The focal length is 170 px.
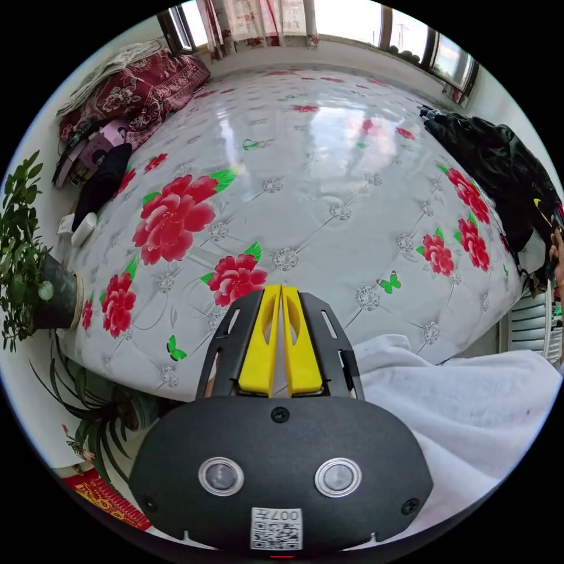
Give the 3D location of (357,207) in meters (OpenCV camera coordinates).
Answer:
(0.114, -0.120, 0.221)

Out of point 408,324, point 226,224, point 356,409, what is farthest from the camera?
point 226,224

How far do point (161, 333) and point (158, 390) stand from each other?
0.296 feet

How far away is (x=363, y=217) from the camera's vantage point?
217mm

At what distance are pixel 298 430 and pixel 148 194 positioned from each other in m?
0.454

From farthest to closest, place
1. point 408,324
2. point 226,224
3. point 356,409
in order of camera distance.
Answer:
point 226,224, point 408,324, point 356,409

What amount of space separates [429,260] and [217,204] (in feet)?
1.147

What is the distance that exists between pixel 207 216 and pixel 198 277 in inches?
3.93

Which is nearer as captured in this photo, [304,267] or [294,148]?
[304,267]

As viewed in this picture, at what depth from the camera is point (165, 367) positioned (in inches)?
7.05

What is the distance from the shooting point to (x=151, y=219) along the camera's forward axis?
0.241 metres

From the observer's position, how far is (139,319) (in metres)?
0.200

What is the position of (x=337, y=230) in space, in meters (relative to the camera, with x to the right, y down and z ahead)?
(0.075, -0.077, 0.214)

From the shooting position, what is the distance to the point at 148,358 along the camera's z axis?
0.183 meters

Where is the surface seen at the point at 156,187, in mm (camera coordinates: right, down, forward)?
(-282, -221, 262)

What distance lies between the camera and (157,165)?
0.285m

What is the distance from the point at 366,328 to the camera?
0.179 metres

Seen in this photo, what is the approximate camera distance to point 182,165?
0.885 ft

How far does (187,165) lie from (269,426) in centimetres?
43.3

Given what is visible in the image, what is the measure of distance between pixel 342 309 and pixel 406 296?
95mm

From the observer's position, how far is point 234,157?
0.259 m

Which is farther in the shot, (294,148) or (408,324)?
(294,148)
